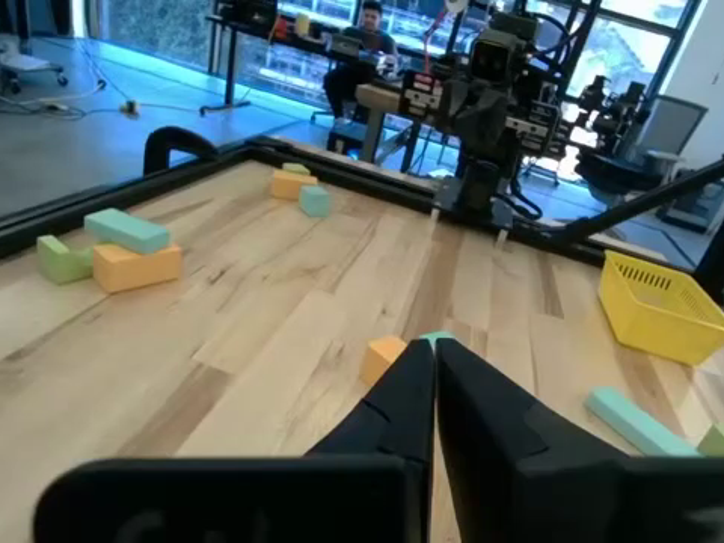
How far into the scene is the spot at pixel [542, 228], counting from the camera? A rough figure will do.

Roughly 74 cm

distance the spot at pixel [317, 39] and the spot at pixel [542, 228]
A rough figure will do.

Roughly 343 cm

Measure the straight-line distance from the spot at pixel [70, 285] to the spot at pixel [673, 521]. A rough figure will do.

Roughly 44 cm

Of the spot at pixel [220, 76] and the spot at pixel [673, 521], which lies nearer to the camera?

The spot at pixel [673, 521]

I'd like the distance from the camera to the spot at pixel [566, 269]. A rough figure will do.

Roughly 68 cm

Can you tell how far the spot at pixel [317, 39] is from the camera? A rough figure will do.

Roughly 368 cm

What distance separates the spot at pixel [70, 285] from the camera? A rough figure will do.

Roughly 40 cm

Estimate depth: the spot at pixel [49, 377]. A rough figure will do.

Roughly 31 cm

